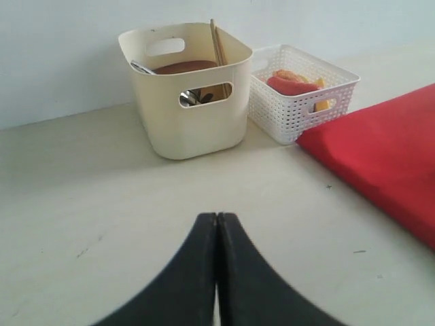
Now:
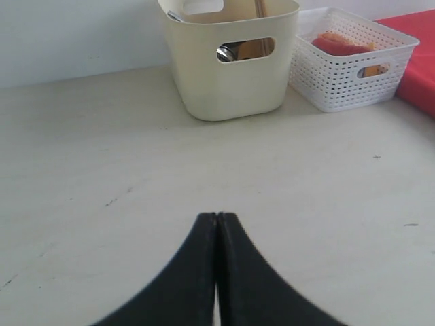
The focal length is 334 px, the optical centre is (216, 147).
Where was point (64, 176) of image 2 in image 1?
[34, 226]
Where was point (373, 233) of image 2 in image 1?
[327, 262]
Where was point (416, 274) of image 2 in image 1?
[365, 299]
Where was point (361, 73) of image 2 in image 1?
[312, 108]
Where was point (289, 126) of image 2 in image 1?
[251, 160]
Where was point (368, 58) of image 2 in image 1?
[316, 96]
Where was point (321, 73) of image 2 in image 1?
[276, 110]
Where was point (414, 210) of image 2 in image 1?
[363, 237]
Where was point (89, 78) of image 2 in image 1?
[56, 120]
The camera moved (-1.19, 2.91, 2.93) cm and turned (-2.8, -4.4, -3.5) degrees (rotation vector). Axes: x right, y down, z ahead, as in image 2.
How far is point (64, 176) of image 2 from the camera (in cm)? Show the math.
Same point in image 1: (34, 226)
Lens distortion: small
Without the rotation = (34, 226) rotated by (2.8, 4.4, 3.5) degrees = (64, 196)
Disparity in y = 196 - 176 = 20 px
Pixels from centre = 196 - 147 = 49 px
Depth = (focal length * move down - pixels from centre * move ahead) / disparity = (334 * 2.91 - 49 * 2.93) / 20 = (971.94 - 143.57) / 20 = 828.37 / 20 = 41.4 cm
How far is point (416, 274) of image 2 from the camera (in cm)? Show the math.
Same point in image 1: (365, 299)
Lens distortion: small
Without the rotation = (365, 299) rotated by (2.8, 4.4, 3.5) degrees = (384, 295)
Disparity in x = 384 - 416 = -32 px
Pixels from centre = 384 - 216 = 168 px
Depth = (focal length * move right - pixels from centre * move ahead) / disparity = (334 * (-1.19) - 168 * 2.93) / (-32) = (-397.46 - 492.24) / (-32) = -889.7 / (-32) = 27.8 cm
